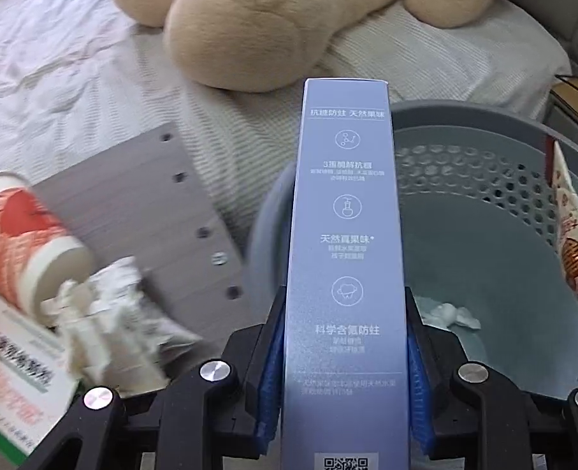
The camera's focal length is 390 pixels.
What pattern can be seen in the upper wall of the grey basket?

It has rows of small holes.

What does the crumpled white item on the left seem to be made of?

It looks like thin paper or tissue.

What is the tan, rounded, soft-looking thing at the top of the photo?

A plush toy

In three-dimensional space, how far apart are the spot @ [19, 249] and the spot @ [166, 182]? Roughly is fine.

12 cm

